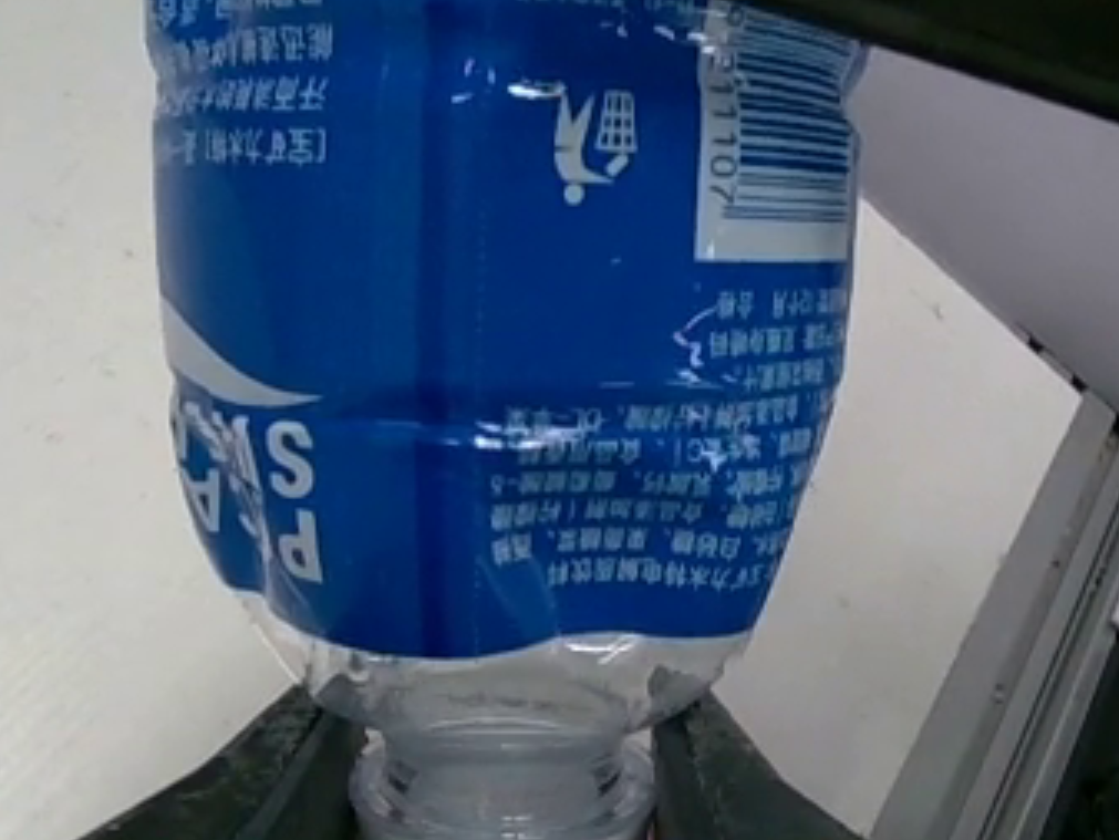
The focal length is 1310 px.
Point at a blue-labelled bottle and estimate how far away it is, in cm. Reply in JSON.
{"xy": [509, 197], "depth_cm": 9.6}
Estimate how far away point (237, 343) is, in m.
0.104
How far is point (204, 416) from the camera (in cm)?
10.9
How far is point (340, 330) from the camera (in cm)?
10.0
